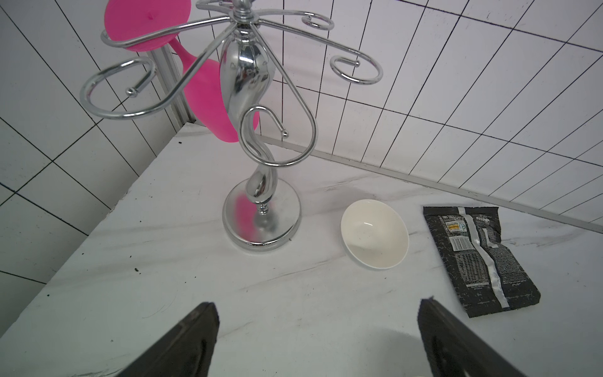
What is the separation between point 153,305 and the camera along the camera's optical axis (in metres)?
0.309

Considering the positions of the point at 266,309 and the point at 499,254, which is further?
the point at 499,254

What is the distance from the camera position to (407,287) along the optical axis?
375 mm

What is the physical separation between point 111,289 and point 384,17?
56.4 centimetres

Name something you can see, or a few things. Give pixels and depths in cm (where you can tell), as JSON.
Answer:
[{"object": "chrome rack", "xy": [251, 82], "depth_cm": 19.8}, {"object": "pink glass", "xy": [206, 88]}]

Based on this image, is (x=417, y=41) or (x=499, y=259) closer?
(x=417, y=41)

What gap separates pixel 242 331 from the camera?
1.011 feet

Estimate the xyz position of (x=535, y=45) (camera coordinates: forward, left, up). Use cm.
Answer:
(31.3, -33.1, 20.1)

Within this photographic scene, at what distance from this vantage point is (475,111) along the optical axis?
39.9cm

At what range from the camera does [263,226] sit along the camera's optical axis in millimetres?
384

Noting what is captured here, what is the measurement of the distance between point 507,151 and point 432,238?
23.4 cm

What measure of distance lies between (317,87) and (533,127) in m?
0.414

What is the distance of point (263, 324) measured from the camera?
0.316 meters

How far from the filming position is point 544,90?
1.150ft

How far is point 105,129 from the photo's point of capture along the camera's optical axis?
373 millimetres

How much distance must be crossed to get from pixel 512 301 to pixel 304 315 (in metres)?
0.370

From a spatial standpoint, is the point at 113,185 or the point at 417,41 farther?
the point at 113,185

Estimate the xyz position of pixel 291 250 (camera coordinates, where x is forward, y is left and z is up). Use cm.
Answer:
(38.2, 3.7, -10.2)
